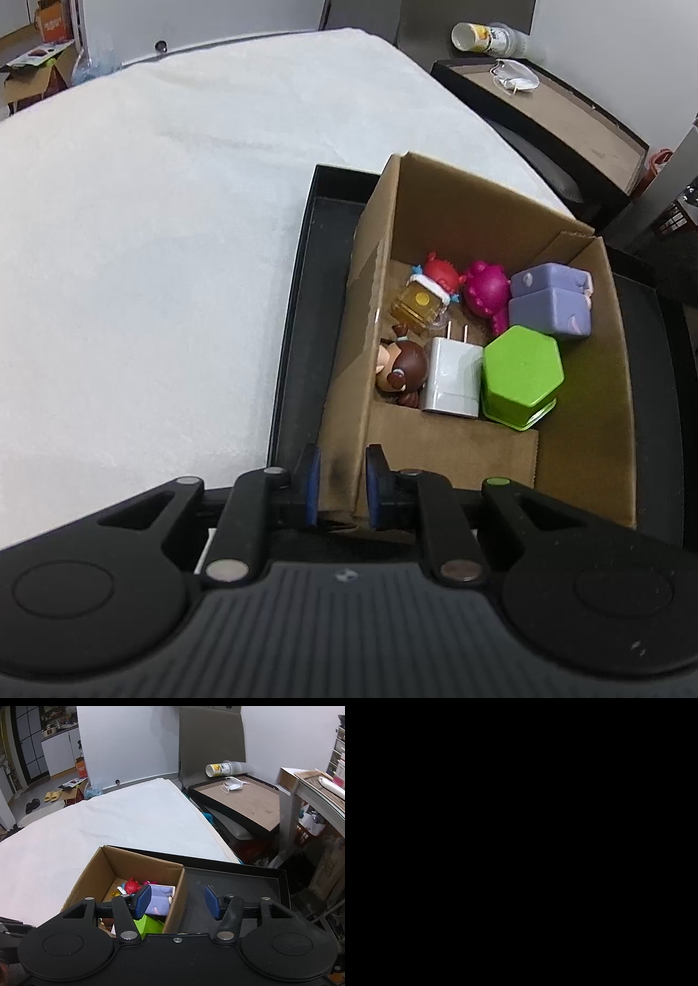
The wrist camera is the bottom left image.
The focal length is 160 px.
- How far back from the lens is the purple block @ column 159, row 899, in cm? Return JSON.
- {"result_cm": 22.0}
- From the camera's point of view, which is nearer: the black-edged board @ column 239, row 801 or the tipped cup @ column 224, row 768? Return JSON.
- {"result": "black-edged board"}
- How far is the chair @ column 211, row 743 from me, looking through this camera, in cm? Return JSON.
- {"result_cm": 67.0}
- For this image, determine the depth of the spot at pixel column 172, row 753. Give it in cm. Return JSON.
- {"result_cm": 147.5}
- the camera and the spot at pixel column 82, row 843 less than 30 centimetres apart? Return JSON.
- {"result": false}
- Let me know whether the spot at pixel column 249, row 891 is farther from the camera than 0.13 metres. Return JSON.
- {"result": true}
